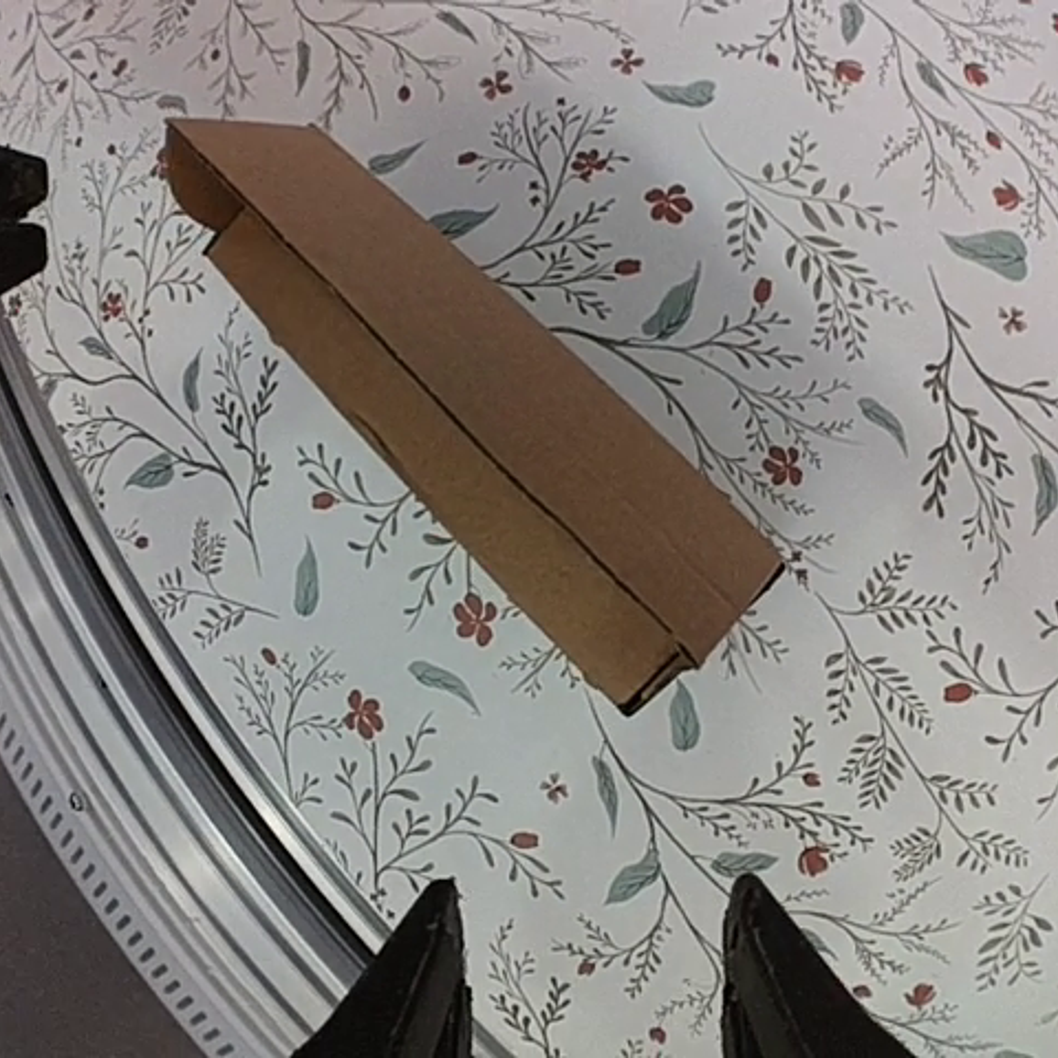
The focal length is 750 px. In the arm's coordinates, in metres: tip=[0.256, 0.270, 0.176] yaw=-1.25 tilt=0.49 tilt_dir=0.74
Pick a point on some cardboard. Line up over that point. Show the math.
Cardboard: pixel (596, 527)
Going straight down, the gripper lands at: (690, 681)
Error right in the picture ≈ -0.007 m
Error up in the picture ≈ 0.053 m
Picture right, in the arm's axes = (cos(yaw), sin(yaw)) = (cos(-1.25), sin(-1.25)) = (0.315, -0.949)
Picture up, in the arm's axes = (-sin(yaw), cos(yaw)) = (0.949, 0.315)
Move = error right * picture right + error up * picture up = -0.007 * (0.315, -0.949) + 0.053 * (0.949, 0.315) = (0.048, 0.023) m
Goal = tip + move = (0.256, 0.270) + (0.048, 0.023) = (0.304, 0.293) m
Distance to move = sqrt(0.048^2 + 0.023^2) = 0.053 m
Lined up before the move (within 0.02 m)? 0.053 >= 0.02, so no
